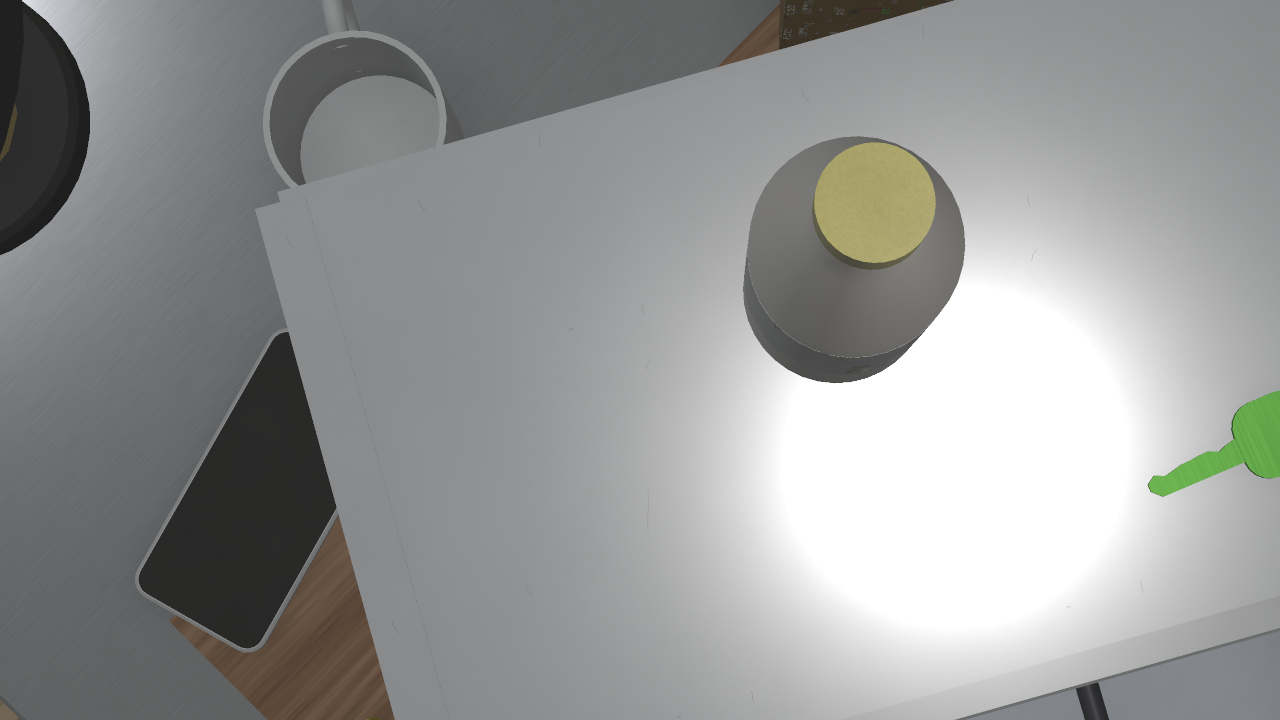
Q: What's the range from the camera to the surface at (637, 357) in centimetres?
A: 99
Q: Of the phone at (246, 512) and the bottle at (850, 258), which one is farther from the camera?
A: phone
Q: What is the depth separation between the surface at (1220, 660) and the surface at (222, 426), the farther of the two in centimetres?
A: 26
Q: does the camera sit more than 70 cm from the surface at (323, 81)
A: yes
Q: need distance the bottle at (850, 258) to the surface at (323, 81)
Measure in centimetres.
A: 72
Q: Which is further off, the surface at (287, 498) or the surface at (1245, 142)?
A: surface at (287, 498)
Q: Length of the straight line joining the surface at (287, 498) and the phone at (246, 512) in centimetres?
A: 2
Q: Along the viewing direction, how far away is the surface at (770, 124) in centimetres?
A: 100
